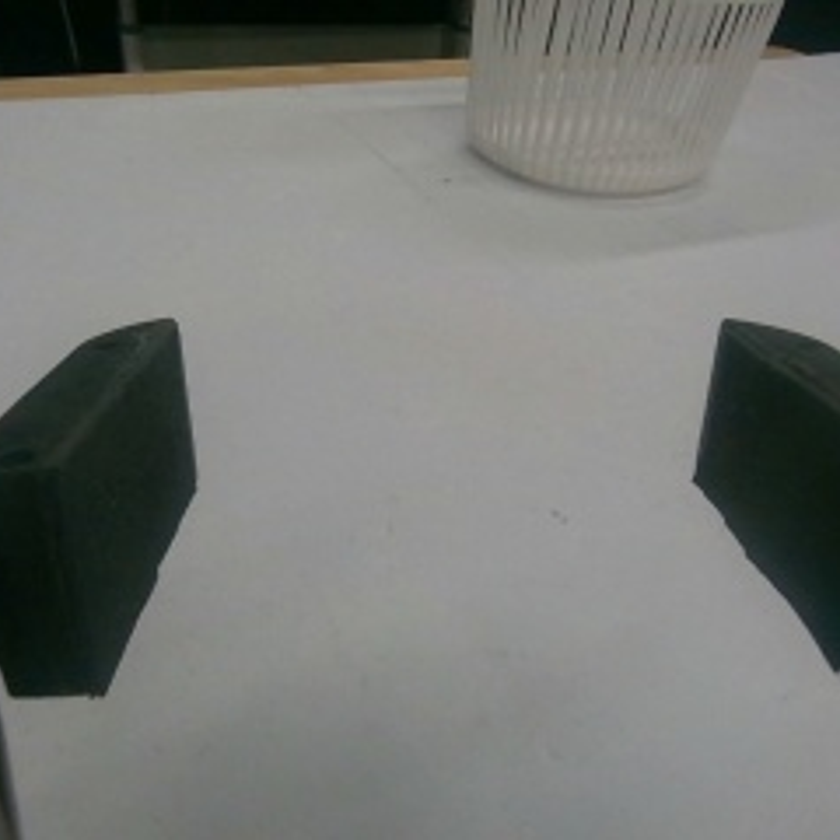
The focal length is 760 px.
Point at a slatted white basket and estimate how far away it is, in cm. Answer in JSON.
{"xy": [607, 78], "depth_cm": 30.6}
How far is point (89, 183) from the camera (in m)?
0.304
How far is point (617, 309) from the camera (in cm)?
27.2
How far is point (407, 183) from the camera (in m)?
0.338
